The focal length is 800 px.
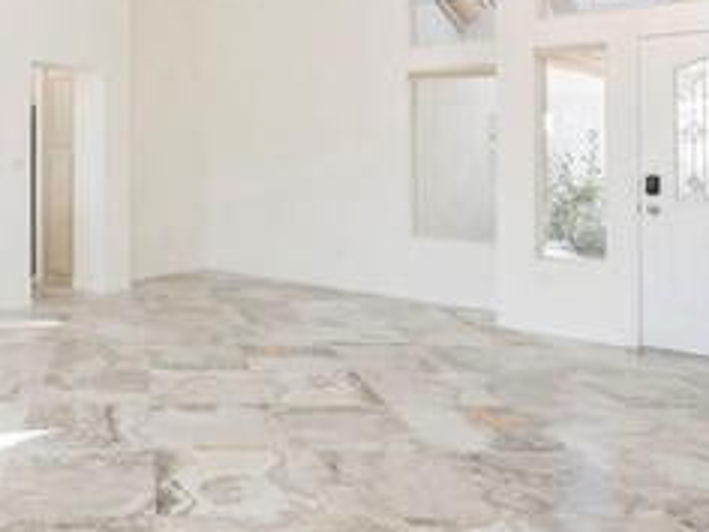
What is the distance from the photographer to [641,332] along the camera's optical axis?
6.26 metres

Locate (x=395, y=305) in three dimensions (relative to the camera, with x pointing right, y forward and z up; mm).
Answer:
(260, 7398, -300)

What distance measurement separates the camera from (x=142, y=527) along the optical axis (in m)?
2.81

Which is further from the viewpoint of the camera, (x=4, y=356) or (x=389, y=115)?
(x=389, y=115)

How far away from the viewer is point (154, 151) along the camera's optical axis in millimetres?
8233

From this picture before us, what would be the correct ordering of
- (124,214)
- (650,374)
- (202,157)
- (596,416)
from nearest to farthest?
(596,416) → (650,374) → (124,214) → (202,157)

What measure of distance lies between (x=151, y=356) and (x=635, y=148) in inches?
139

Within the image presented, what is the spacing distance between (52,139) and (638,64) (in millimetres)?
5024

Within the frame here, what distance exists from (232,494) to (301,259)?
17.2 feet

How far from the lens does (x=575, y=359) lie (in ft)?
19.0

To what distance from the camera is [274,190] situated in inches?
331

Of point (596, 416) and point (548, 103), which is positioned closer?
point (596, 416)

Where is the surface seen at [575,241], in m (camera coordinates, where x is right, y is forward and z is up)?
(1.48, 6.55, 0.23)

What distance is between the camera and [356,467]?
11.7 feet

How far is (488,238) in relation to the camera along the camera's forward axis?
7429 mm

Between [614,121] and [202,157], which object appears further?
[202,157]

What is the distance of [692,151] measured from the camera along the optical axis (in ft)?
19.7

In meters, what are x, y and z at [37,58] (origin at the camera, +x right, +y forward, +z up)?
(-2.64, 6.25, 1.73)

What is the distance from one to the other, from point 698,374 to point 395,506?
3.00 m

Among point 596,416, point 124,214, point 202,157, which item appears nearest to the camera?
point 596,416

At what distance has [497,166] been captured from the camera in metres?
6.77

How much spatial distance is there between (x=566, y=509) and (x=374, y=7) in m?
5.36

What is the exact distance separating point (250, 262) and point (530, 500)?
5.60 metres
